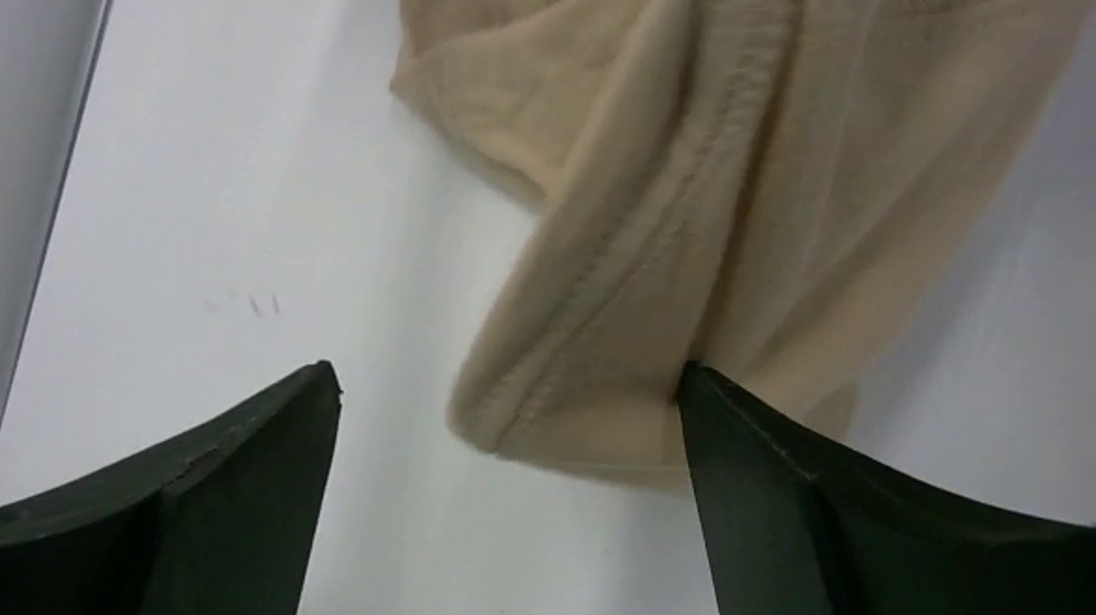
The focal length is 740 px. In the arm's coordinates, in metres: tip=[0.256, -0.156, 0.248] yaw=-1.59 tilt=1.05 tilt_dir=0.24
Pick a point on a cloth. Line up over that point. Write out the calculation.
Cloth: pixel (760, 79)
Where the gripper would land: (507, 385)
Error right in the image: about 0.054 m
Error up in the image: about 0.049 m
Image right, in the arm's axes = (cos(yaw), sin(yaw)) = (cos(-1.59), sin(-1.59)) = (-0.019, -1.000)
Image up, in the arm's axes = (-sin(yaw), cos(yaw)) = (1.000, -0.019)
Move = error right * image right + error up * image up = 0.054 * (-0.019, -1.000) + 0.049 * (1.000, -0.019) = (0.048, -0.055) m
Goal = tip + move = (0.256, -0.156) + (0.048, -0.055) = (0.304, -0.211) m
Length of the move = sqrt(0.048^2 + (-0.055)^2) = 0.073 m
Lined up before the move (within 0.02 m)? 0.073 >= 0.02, so no
